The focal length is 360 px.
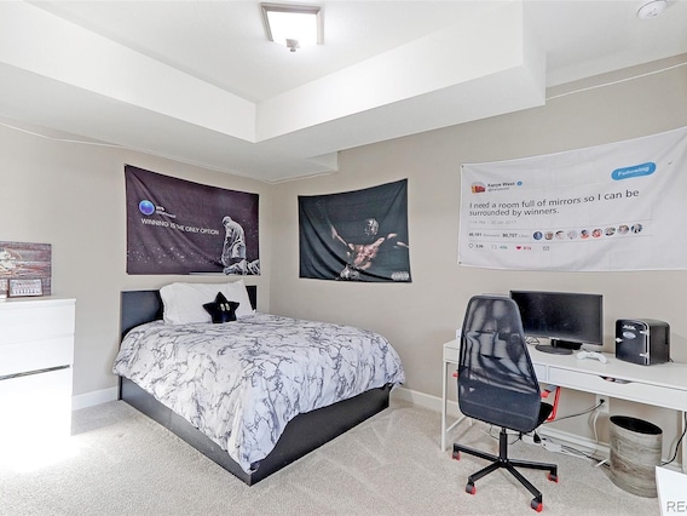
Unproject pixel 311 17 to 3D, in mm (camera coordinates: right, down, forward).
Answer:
(-172, -1304, 1984)

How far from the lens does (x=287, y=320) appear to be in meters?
3.76

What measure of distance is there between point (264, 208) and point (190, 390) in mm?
2757

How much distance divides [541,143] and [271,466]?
9.61 ft

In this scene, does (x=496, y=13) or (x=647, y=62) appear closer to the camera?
(x=496, y=13)

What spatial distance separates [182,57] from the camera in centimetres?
251

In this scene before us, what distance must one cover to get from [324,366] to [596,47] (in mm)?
2696

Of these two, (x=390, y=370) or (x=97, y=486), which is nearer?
(x=97, y=486)

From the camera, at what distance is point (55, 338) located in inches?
105

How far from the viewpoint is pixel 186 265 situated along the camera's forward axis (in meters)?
3.92

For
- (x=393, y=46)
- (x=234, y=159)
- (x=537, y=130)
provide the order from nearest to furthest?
(x=393, y=46) → (x=537, y=130) → (x=234, y=159)

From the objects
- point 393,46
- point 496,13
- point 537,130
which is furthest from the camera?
point 537,130

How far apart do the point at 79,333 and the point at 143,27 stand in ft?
8.15

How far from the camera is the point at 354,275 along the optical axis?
386 cm

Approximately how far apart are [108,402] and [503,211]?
379 centimetres

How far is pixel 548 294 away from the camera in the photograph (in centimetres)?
246

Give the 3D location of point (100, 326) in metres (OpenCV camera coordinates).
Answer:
(-2.16, 0.61, 3.32)

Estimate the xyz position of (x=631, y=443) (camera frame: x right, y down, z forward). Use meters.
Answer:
(1.67, 1.08, 2.04)

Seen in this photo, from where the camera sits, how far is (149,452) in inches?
97.2

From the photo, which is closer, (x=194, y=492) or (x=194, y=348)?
(x=194, y=492)

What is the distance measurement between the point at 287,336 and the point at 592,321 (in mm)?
2172

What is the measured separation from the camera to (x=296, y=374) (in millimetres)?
2327

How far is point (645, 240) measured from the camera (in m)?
2.29
